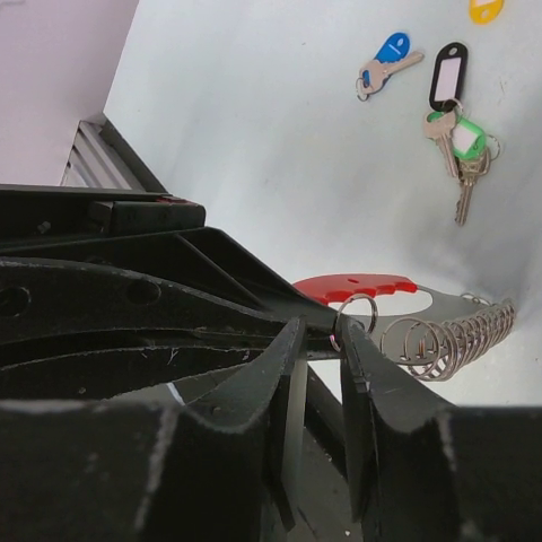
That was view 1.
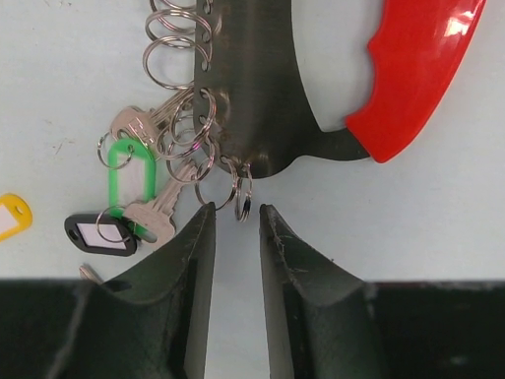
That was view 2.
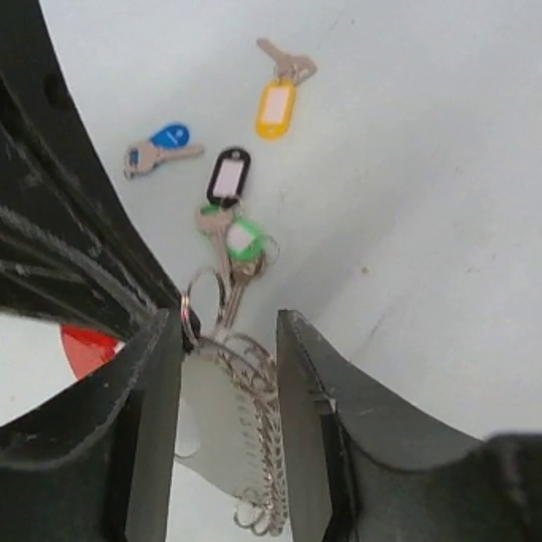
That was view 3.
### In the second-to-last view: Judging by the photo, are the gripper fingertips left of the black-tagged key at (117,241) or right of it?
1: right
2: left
1

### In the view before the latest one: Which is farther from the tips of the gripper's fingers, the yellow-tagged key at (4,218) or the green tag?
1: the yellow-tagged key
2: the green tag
1

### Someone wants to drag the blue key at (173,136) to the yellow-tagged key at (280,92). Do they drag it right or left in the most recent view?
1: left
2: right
2

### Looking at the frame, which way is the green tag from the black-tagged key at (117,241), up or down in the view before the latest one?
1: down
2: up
2

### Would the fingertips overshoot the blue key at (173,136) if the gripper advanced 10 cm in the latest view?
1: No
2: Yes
1

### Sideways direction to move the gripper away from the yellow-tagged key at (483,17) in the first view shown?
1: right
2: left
2

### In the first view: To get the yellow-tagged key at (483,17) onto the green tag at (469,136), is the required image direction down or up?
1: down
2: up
1

